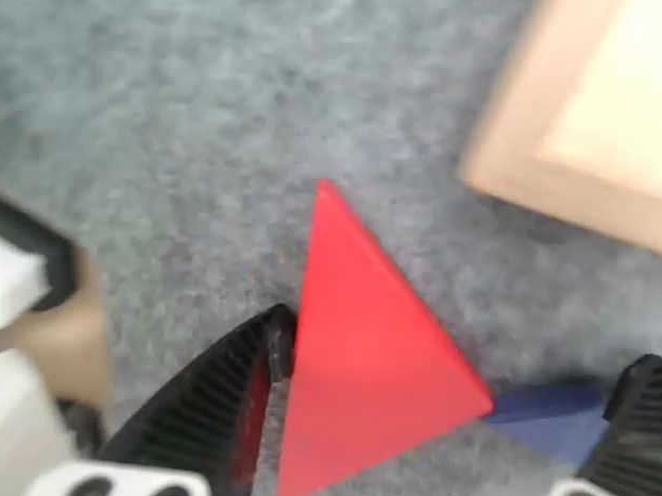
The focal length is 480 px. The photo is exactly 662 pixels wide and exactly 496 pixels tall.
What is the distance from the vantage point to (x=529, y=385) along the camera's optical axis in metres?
0.12

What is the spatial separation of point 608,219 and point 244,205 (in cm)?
7.1

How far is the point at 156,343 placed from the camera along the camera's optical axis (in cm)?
11.8

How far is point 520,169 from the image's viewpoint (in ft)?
0.28

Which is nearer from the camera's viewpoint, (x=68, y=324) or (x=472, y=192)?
(x=472, y=192)

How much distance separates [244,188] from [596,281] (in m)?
0.08

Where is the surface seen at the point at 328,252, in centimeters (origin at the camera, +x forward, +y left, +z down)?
(10.0, 0.0, 0.1)

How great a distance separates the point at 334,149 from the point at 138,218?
1.77 inches

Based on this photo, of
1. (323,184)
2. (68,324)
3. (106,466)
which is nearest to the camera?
(106,466)

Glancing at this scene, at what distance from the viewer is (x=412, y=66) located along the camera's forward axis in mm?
87

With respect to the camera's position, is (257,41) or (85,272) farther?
(85,272)

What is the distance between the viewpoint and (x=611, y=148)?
9.0 centimetres

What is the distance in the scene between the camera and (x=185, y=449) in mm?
81

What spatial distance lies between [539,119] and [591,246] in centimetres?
3.6

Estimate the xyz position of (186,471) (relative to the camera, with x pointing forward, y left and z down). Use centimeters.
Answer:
(7.7, 2.3, 3.6)

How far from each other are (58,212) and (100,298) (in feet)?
0.07

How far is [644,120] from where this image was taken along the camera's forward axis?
3.45 inches

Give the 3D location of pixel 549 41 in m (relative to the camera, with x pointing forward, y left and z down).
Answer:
(0.075, -0.034, -0.032)

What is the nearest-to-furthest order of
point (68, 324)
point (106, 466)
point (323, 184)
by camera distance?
1. point (106, 466)
2. point (323, 184)
3. point (68, 324)

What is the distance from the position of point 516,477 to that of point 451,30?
12.0cm

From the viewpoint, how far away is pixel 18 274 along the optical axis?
4.04 inches

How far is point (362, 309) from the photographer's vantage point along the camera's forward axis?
105 mm

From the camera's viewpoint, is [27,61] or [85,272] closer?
[27,61]
